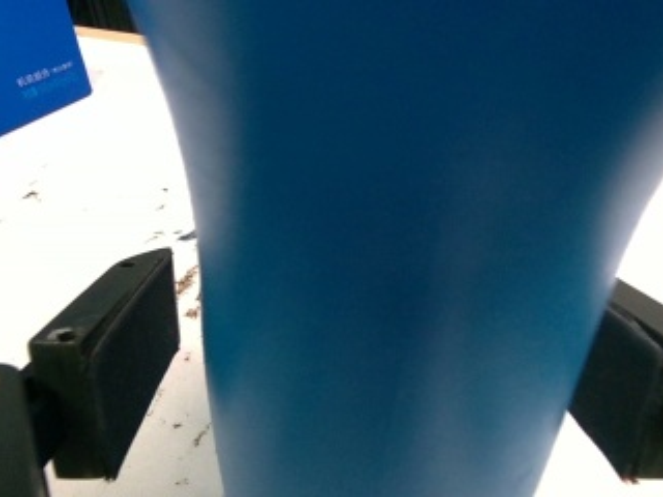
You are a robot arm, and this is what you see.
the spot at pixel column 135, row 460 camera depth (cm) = 13.4
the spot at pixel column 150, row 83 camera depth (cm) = 37.4
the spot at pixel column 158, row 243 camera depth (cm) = 21.3
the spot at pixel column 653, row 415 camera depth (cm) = 6.8
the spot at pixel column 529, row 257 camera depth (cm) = 6.0
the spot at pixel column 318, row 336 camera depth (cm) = 6.6
